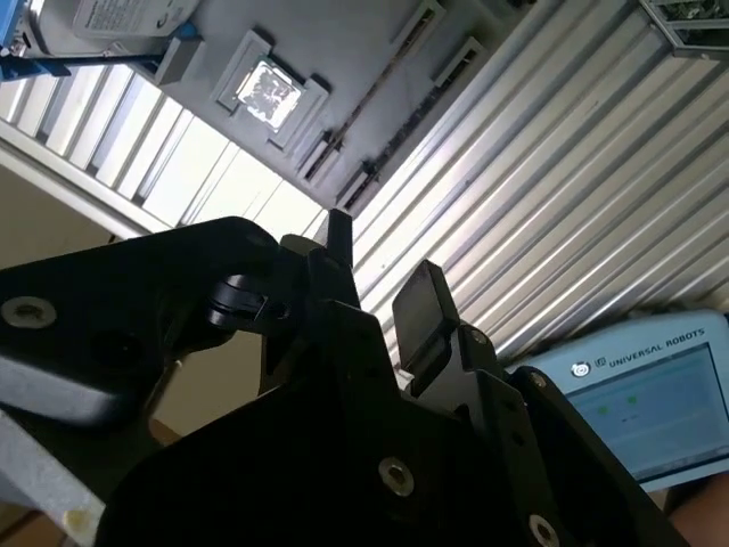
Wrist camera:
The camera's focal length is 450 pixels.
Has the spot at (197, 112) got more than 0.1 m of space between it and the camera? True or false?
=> true
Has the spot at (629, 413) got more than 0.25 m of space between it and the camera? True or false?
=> true
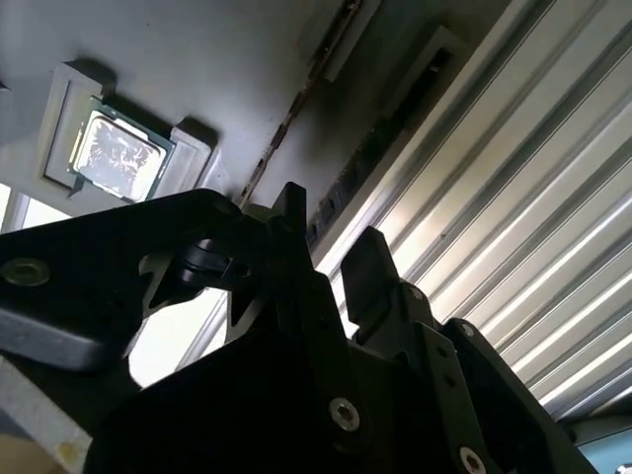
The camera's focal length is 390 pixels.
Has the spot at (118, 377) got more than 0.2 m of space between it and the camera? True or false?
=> false
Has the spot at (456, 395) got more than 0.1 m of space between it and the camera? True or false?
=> false
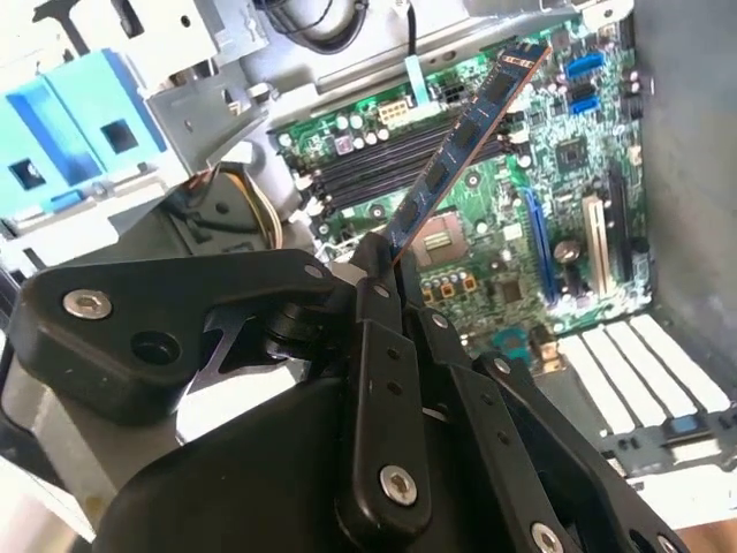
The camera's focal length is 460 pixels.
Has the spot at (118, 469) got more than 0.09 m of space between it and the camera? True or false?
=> false
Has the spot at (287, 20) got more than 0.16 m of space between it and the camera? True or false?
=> true
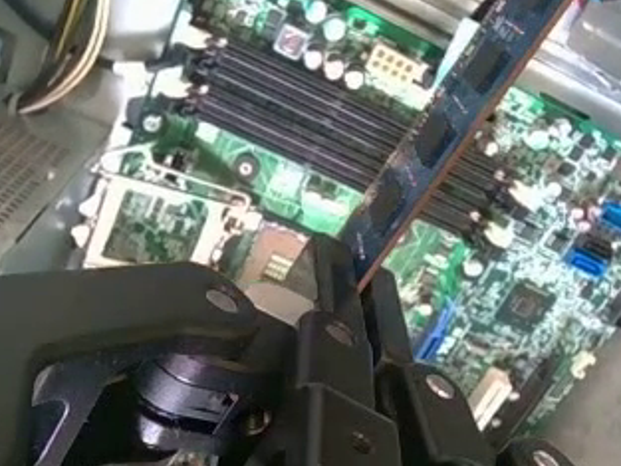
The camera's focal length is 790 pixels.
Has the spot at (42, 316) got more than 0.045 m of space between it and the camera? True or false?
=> true
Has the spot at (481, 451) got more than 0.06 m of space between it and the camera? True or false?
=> true
